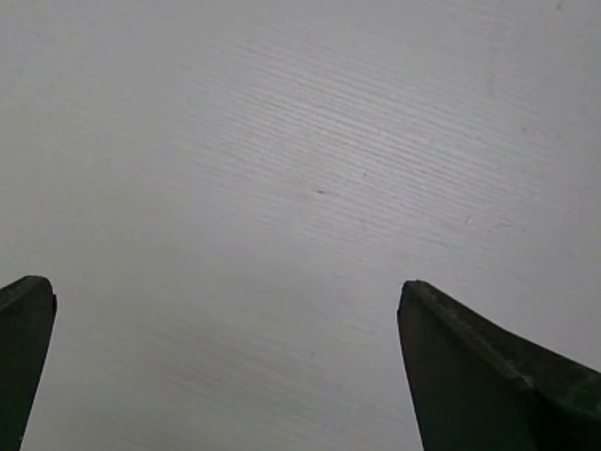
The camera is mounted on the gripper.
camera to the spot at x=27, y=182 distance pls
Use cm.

33 cm

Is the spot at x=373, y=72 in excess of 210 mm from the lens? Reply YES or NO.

YES

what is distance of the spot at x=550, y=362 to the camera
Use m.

0.10 m

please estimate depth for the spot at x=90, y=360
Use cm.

33 cm

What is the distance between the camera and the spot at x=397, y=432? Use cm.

33 cm

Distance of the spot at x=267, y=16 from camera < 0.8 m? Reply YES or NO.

YES

